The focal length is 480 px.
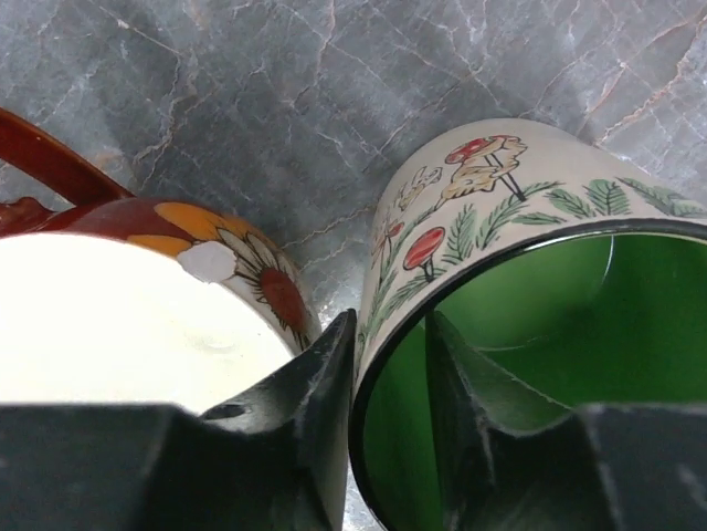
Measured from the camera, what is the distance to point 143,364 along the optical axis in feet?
0.426

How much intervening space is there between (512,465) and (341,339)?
0.236 ft

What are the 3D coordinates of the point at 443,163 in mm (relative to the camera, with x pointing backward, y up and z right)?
(-143, 31, 27)

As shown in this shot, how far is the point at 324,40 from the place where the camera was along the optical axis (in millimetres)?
167

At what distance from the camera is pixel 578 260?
0.181 metres

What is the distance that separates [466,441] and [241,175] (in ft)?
0.470

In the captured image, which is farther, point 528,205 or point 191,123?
point 191,123

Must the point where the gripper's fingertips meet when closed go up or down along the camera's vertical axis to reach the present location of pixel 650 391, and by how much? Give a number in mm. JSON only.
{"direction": "down", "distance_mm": 23}

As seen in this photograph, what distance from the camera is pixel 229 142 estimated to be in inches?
7.26

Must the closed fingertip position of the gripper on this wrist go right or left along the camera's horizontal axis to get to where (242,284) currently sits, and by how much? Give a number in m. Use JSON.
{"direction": "left", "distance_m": 0.039}

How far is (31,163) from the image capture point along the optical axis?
0.150 meters

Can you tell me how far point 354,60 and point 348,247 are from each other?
0.072m

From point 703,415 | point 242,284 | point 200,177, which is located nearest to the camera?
point 703,415

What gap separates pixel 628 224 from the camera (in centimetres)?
7.9

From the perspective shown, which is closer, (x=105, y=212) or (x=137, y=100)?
(x=105, y=212)

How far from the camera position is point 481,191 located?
10.9 cm

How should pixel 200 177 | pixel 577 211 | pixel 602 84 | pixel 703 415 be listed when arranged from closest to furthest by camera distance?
pixel 703 415, pixel 577 211, pixel 602 84, pixel 200 177

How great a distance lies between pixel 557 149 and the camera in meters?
0.120

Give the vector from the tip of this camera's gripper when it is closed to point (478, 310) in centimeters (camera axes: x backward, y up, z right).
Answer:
(-4.8, -0.2, 4.1)

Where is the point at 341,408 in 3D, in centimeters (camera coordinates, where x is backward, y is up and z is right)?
(-11.4, -3.4, -0.3)

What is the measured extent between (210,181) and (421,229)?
4.25 inches

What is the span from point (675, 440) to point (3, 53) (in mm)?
223

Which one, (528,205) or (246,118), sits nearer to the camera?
(528,205)

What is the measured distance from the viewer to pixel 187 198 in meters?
0.196

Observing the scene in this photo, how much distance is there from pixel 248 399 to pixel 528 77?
14.6cm

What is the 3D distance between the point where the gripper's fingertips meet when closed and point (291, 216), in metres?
0.070

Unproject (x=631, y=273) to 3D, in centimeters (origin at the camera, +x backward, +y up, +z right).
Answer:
(-16.3, -0.3, 10.0)
